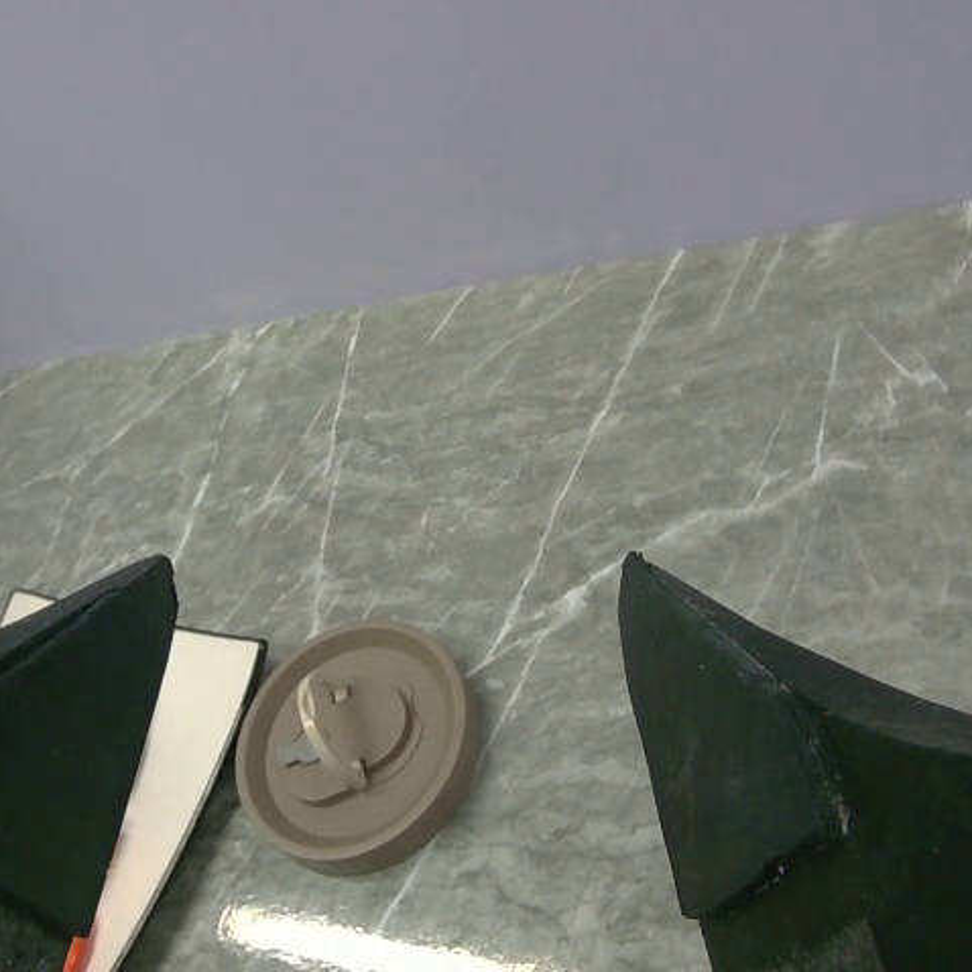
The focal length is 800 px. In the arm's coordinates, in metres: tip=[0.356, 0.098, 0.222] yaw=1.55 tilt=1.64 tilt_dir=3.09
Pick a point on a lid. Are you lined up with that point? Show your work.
Lid: at (356, 747)
Spot straight below the gripper: (631, 910)
Error right in the picture ≈ -0.106 m
Error up in the picture ≈ 0.074 m
Picture right, in the arm's axes = (cos(yaw), sin(yaw)) = (cos(1.55), sin(1.55)) = (0.021, 1.000)
Picture up, in the arm's axes = (-sin(yaw), cos(yaw)) = (-1.000, 0.021)
Move = error right × picture right + error up × picture up = -0.106 × (0.021, 1.000) + 0.074 × (-1.000, 0.021) = (-0.076, -0.104) m
Target = tip + move = (0.356, 0.098) + (-0.076, -0.104) = (0.280, -0.006) m
Length of the move = √((-0.076)² + (-0.104)²) = 0.129 m
Lined up (within 0.02 m)? 0.129 ≥ 0.02, so no
